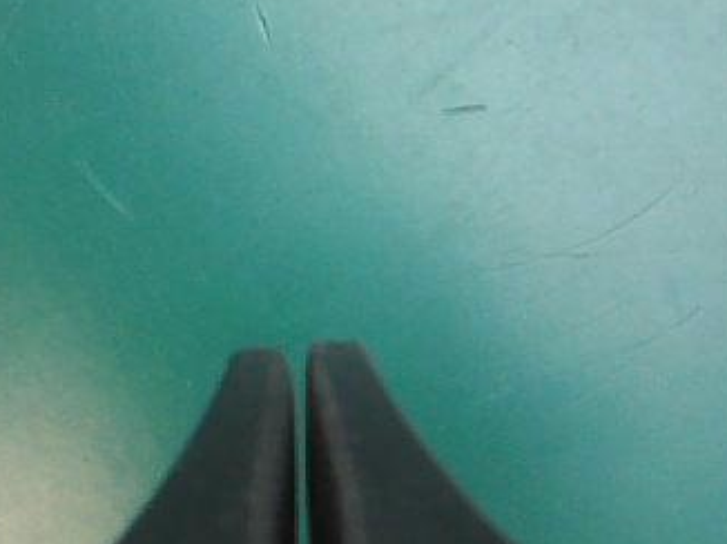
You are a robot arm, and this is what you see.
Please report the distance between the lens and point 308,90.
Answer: 25.6 cm
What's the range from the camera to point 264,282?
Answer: 25.6 cm
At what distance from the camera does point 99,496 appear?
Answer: 25.7 cm
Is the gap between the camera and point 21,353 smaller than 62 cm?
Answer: Yes
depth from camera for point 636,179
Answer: 25.3 cm
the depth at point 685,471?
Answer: 25.3 cm
